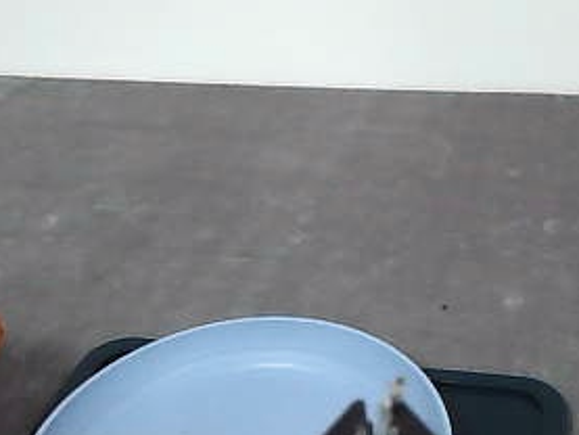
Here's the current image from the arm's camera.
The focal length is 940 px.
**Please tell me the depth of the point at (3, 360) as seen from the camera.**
56.0 cm

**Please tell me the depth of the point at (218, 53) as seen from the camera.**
84.0 cm

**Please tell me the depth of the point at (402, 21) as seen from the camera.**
77.7 cm

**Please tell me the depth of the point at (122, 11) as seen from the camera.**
84.7 cm

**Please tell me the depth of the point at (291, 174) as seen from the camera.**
70.1 cm

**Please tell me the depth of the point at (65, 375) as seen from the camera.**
54.3 cm

